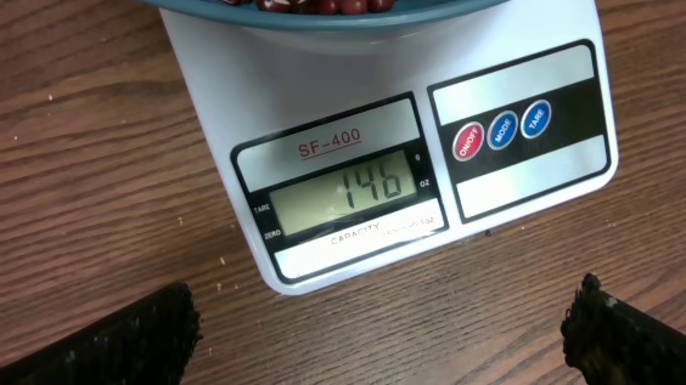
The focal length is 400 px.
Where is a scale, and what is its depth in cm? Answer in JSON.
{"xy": [393, 143], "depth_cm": 14.5}
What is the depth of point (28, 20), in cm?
14.2
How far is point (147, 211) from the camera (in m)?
0.15
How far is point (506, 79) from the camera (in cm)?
14.8
